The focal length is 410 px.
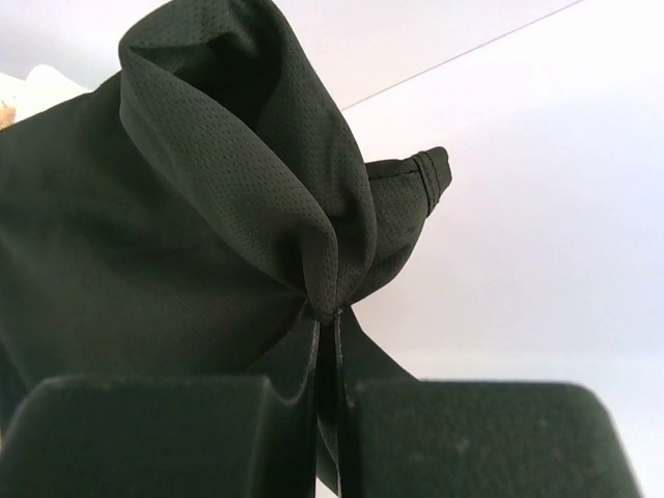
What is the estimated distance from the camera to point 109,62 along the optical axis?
1.006 ft

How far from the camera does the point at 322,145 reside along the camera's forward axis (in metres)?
0.115

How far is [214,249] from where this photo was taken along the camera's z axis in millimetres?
156

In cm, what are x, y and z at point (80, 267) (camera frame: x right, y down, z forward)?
(-10.8, 0.6, 17.3)

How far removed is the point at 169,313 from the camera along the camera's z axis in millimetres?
160

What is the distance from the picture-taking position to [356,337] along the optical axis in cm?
10.3

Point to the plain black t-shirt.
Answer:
[208, 206]

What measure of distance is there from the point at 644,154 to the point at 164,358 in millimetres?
299

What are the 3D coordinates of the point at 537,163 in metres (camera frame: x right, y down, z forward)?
(0.149, -0.066, 0.294)

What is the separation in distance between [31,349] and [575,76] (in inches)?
14.16

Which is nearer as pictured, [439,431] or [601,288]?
[439,431]

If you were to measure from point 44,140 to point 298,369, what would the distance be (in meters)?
0.169

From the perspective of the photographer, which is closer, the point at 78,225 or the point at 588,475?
the point at 588,475

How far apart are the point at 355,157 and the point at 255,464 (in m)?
0.094

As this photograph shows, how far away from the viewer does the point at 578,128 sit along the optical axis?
0.278m

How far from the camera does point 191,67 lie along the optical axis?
0.115m

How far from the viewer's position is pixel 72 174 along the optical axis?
0.173 meters

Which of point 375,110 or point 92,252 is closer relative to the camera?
point 92,252
